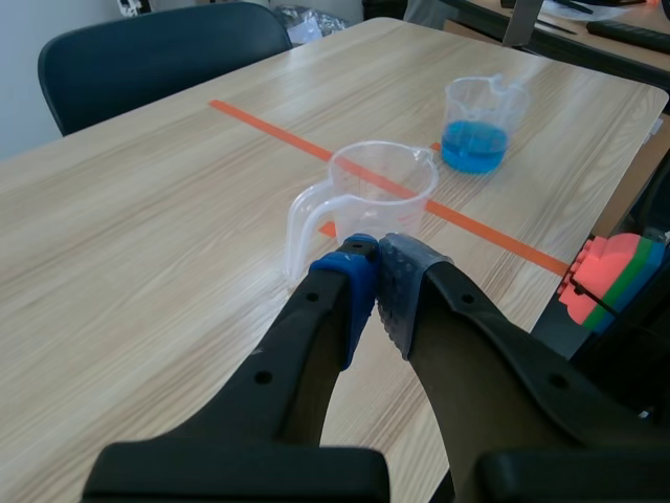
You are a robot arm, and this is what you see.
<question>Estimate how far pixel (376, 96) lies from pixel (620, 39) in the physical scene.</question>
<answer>I'd say 55.4 centimetres.</answer>
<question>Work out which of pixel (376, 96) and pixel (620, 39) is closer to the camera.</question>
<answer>Pixel (376, 96) is closest.</answer>
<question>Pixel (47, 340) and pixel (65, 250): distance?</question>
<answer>My estimate is 10.6 centimetres.</answer>
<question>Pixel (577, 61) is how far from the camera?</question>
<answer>Roughly 80.5 centimetres from the viewpoint.</answer>
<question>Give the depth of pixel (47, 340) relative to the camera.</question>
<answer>About 32.7 centimetres from the camera.</answer>
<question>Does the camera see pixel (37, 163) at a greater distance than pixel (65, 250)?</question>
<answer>yes</answer>
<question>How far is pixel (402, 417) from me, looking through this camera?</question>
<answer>Pixel (402, 417) sits about 29.0 centimetres away.</answer>
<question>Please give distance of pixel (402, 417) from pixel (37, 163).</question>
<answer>~51.8 centimetres</answer>
